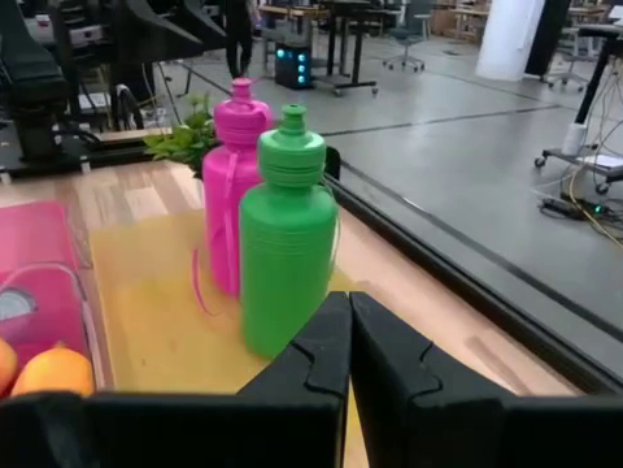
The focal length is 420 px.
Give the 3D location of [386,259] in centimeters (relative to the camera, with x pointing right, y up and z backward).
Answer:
(8.8, -3.0, -50.2)

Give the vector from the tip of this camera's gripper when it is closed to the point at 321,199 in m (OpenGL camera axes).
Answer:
(-0.002, 0.045, -0.209)

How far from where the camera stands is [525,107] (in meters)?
4.908

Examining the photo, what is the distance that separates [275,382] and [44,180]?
2.270ft

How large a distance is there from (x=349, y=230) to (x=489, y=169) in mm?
3003

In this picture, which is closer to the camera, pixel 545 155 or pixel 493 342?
pixel 493 342

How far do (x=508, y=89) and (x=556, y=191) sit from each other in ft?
10.263

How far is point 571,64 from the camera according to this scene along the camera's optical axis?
18.159 ft

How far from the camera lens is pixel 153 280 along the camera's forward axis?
436 millimetres

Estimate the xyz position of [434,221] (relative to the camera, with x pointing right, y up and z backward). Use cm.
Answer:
(70.9, 7.2, -245.6)

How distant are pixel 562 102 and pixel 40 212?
6.041 m

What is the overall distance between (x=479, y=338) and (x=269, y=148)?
0.879 feet

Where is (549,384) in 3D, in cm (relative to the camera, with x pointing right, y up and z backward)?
(20.1, -12.6, -35.5)

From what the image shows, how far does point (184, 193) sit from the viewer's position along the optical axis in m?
0.620

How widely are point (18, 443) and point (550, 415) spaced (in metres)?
0.046

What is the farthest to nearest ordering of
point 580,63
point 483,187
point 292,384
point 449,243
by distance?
point 580,63, point 483,187, point 449,243, point 292,384

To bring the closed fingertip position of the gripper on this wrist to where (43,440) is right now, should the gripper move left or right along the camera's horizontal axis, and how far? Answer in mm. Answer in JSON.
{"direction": "left", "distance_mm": 33}

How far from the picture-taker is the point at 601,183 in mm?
3024

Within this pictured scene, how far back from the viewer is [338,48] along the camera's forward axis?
555.6 centimetres

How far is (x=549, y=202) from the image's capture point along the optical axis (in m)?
2.728

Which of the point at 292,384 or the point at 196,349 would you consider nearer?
the point at 292,384

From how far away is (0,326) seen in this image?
0.896ft

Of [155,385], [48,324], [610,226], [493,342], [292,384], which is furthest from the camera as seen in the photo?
[610,226]

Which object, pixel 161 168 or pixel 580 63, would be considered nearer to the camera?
pixel 161 168

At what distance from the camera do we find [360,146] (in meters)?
3.500

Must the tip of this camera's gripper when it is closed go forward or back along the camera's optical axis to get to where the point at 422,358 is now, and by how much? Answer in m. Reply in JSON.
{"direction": "back", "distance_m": 0.040}

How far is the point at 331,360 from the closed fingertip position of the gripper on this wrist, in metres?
0.042
